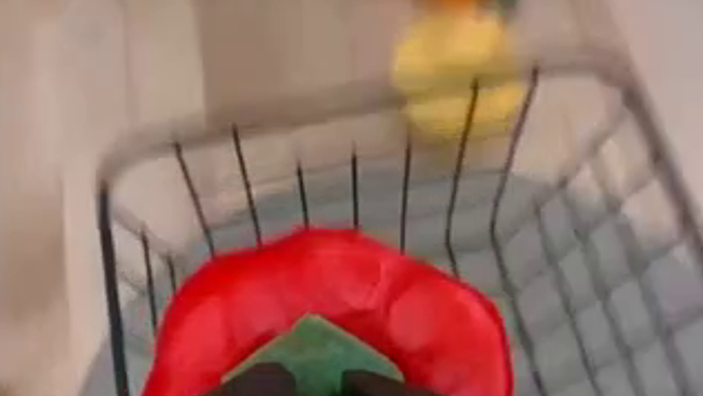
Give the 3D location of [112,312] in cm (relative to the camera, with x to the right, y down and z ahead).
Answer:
(-9.1, 4.3, 26.2)

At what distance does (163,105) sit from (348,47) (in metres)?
0.124

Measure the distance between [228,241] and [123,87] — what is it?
0.440 ft

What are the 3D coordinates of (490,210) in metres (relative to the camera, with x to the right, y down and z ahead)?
(0.077, 0.008, 0.423)

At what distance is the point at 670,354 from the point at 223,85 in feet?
0.986

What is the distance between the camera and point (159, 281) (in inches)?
15.83

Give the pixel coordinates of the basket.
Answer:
(657, 319)

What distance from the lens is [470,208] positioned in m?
0.424

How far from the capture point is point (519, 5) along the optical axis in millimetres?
496

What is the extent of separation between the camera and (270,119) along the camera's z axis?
0.453 meters

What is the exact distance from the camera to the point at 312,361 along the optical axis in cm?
10.3

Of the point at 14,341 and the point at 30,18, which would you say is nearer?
the point at 14,341

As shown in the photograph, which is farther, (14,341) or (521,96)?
(521,96)

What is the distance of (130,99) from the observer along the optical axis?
0.461 m

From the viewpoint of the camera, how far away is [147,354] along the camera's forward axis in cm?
38.0

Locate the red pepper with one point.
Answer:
(323, 270)

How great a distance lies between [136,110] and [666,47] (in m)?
0.331

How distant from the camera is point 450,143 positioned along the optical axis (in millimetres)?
446
